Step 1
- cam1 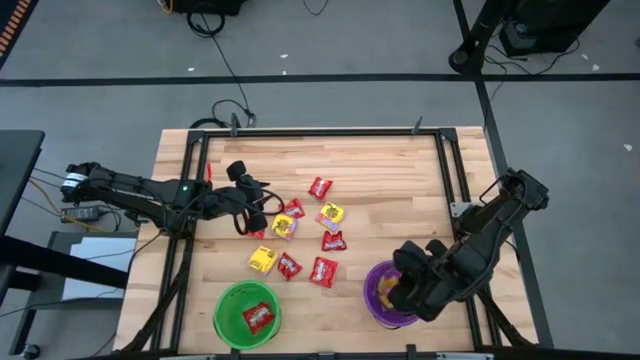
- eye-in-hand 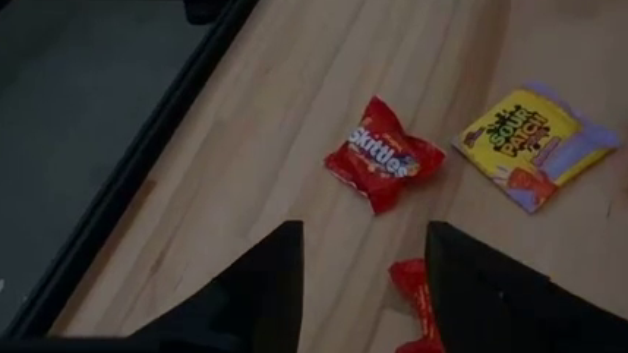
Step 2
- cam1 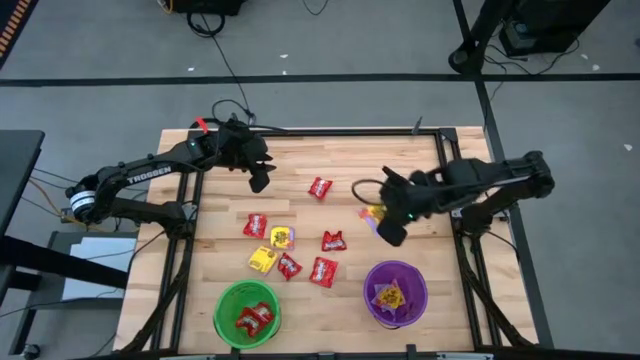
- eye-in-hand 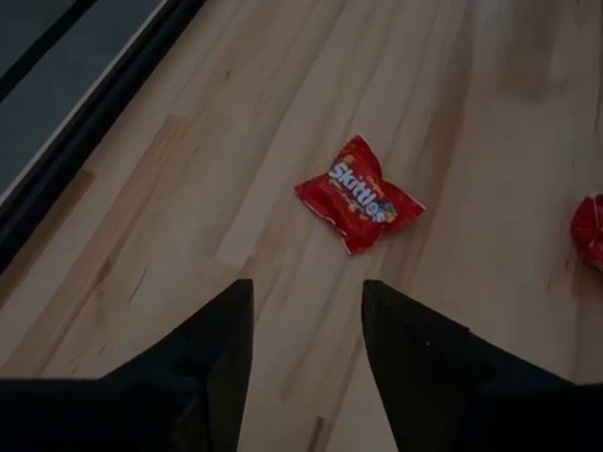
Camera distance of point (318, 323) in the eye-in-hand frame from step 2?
11.0 in
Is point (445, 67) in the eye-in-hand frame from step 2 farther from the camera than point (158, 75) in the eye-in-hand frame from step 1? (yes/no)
no
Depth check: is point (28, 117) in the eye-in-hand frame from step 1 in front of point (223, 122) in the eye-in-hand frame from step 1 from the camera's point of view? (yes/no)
no
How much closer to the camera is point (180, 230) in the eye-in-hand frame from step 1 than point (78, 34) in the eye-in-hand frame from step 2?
44.8 in
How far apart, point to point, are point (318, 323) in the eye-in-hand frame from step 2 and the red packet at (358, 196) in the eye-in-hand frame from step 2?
3.9 in
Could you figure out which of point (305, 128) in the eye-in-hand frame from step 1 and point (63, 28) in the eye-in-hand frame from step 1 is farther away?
point (63, 28) in the eye-in-hand frame from step 1
